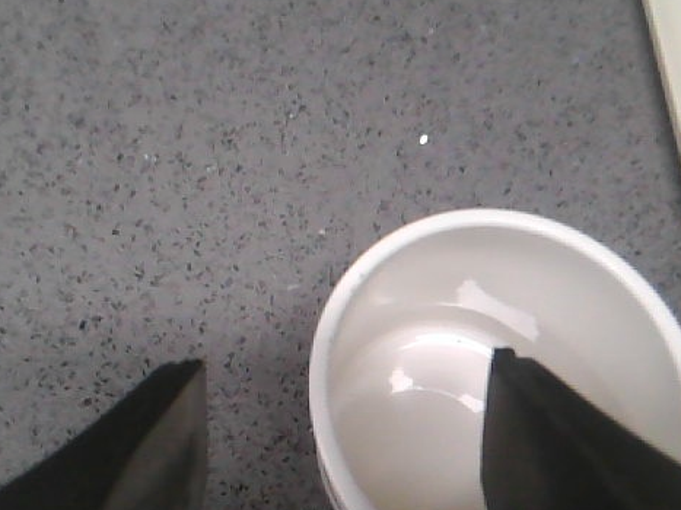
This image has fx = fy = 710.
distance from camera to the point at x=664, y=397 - 7.0 in.
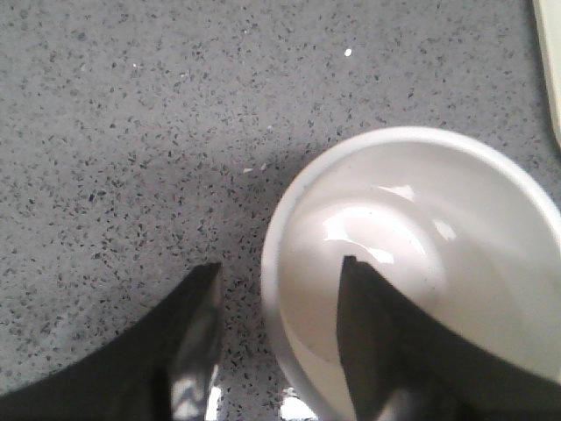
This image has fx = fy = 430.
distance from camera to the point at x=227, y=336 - 7.7 in.
